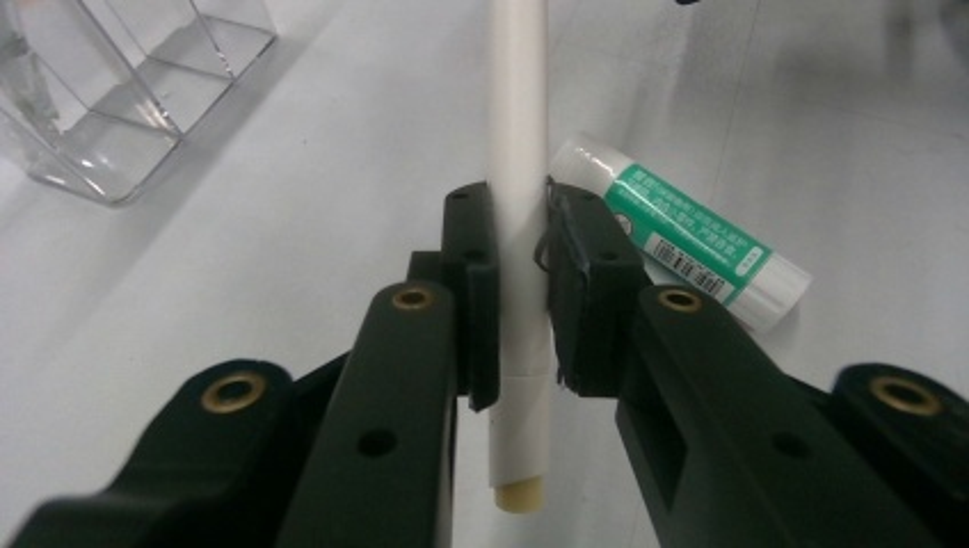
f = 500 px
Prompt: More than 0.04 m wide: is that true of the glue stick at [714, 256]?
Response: Nope

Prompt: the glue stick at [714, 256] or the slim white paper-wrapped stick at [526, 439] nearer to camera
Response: The slim white paper-wrapped stick

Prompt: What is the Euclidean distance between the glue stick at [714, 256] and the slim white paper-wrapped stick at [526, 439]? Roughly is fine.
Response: 10 cm

